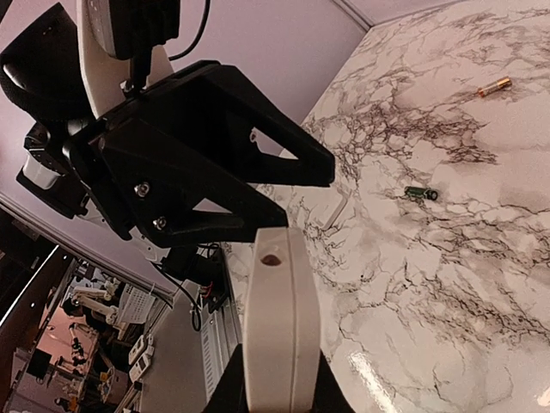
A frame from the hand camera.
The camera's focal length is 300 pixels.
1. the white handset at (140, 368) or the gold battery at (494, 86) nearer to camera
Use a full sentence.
In the depth comparison of the white handset at (140, 368) and the gold battery at (494, 86), the closer one is the gold battery.
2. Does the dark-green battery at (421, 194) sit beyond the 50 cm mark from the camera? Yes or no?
no
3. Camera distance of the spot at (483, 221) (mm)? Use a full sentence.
The distance between the lens and the spot at (483, 221) is 213 mm.
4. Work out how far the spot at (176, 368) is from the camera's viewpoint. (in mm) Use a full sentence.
The distance from the camera to the spot at (176, 368) is 586 mm.
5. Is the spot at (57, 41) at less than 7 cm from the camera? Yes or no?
no
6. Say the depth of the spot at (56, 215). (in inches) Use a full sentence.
The spot at (56, 215) has a depth from the camera of 28.7 in.
